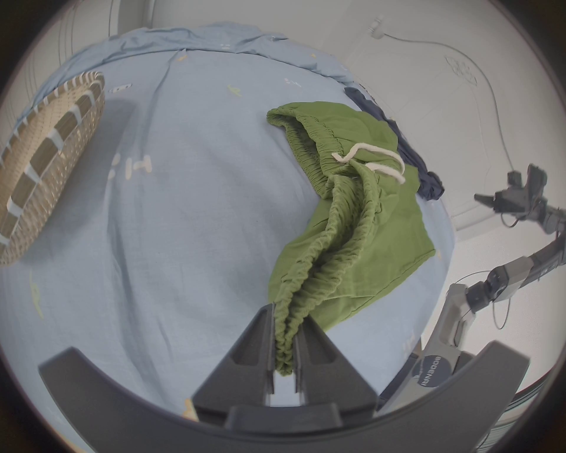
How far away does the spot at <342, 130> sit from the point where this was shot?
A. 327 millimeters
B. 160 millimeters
B.
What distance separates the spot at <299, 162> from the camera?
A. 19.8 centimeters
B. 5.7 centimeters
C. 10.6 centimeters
A.
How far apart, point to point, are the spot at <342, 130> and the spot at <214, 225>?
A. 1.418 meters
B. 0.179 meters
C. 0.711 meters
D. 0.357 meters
B.
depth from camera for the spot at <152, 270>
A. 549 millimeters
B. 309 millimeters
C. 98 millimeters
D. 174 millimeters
C.
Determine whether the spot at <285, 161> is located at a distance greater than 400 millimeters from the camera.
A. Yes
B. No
B.
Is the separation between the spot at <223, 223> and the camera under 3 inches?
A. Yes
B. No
B.
